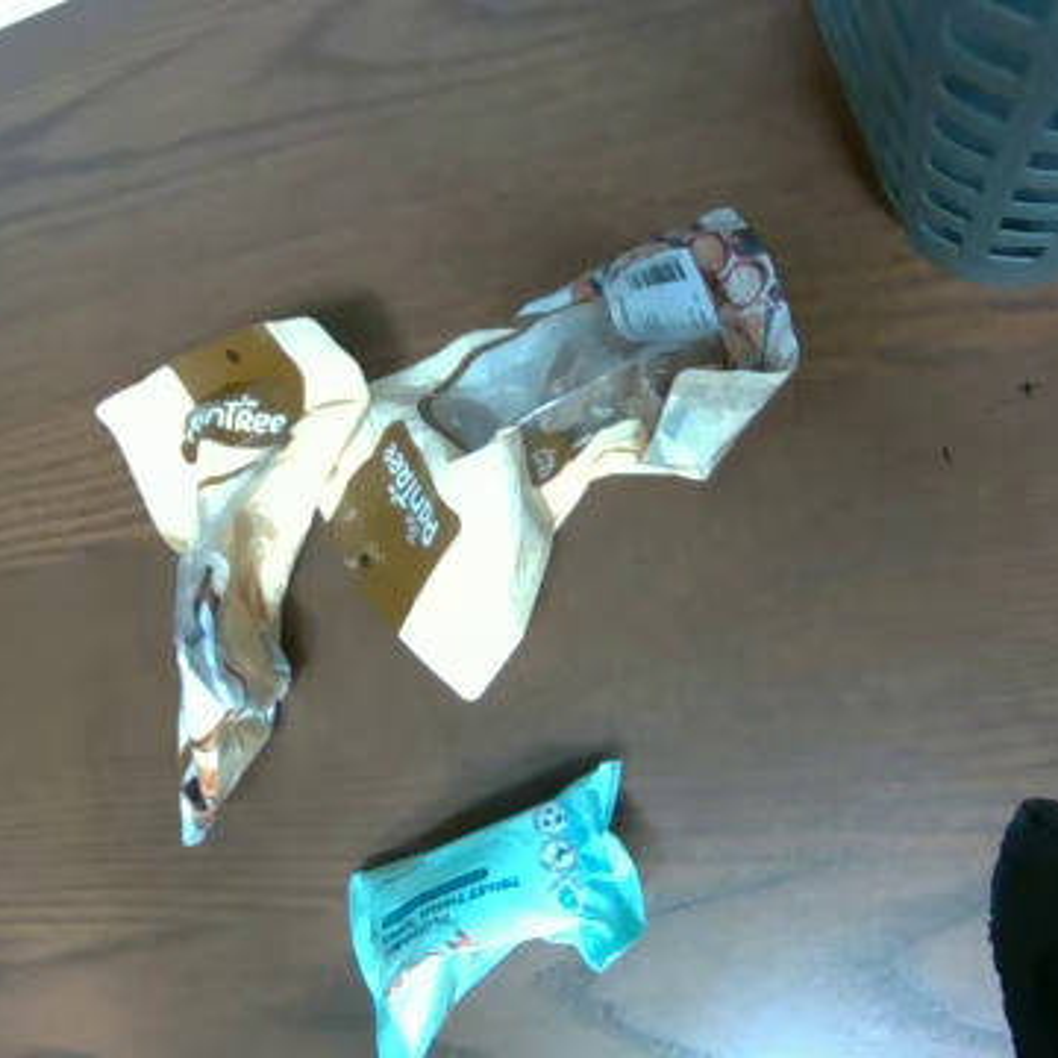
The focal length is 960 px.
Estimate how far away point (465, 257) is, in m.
0.453
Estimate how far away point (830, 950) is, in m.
0.345
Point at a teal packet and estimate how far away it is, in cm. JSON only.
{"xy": [536, 880], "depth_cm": 33.9}
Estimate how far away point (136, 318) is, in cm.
51.0
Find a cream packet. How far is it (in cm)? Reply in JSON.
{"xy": [645, 362], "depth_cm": 36.6}
